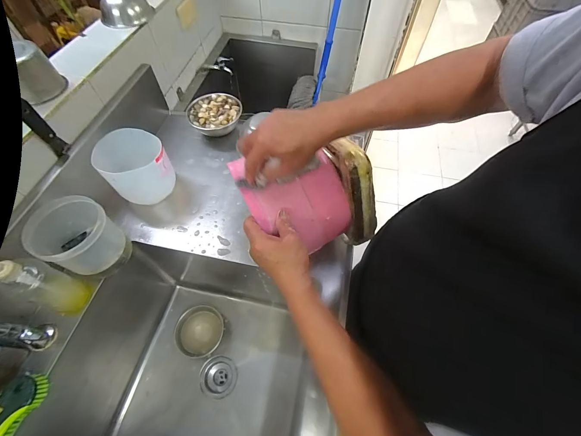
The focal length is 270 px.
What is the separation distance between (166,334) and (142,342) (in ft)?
0.237

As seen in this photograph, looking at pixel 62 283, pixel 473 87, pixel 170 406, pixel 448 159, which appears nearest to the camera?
pixel 473 87

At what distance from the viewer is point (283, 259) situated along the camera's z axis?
15.71 inches

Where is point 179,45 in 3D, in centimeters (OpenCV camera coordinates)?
(-41.3, -63.9, 99.7)

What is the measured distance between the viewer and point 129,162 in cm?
67.8

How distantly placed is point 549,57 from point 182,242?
71.4 centimetres

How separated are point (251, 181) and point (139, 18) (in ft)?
2.543

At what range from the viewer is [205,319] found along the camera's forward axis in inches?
35.51

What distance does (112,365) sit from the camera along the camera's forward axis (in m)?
0.808

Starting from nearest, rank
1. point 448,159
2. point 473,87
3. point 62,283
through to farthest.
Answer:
point 473,87, point 62,283, point 448,159

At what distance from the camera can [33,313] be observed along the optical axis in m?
0.572

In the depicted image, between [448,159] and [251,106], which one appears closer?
[251,106]

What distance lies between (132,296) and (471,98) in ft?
3.329

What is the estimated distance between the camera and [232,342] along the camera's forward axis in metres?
0.906

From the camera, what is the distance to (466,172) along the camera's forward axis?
1.937 m

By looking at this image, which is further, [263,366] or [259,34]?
[259,34]

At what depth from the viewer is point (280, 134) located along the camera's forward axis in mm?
385

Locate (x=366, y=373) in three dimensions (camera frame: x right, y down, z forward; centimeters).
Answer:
(9.6, 19.8, 34.3)

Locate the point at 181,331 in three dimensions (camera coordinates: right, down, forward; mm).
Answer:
(-344, 356, 847)

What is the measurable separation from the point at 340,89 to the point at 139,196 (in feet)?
3.834

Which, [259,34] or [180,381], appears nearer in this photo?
[180,381]

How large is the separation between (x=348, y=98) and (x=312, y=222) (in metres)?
0.209

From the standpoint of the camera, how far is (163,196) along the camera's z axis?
74.3cm
